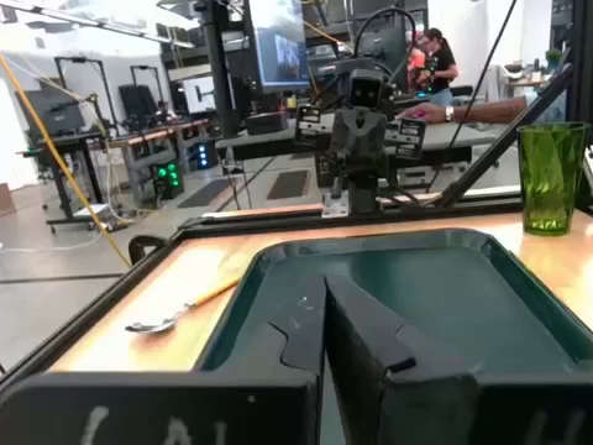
(1) How long is the translucent green cup at (x=551, y=144) please?
Solution: 16.3 centimeters
